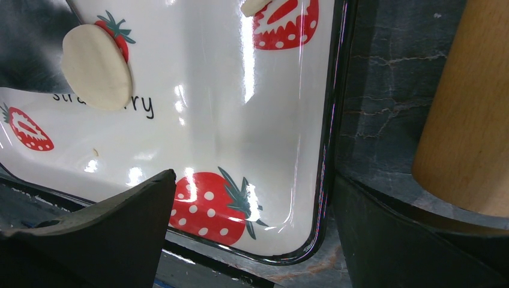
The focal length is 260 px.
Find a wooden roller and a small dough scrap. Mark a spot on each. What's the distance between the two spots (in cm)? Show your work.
Wooden roller: at (460, 169), depth ≈ 9.0 cm
Small dough scrap: at (96, 71), depth ≈ 18.2 cm
Gap in the image plane ≈ 19.3 cm
Depth gap = 18.2 - 9.0 = 9.2 cm
Straight-line distance = sqrt(gap in the image plane^2 + depth gap^2) = sqrt(19.3^2 + 9.2^2) = 21.4 cm
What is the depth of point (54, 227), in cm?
7.0
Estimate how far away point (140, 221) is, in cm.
10.3
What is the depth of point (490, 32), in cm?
7.5
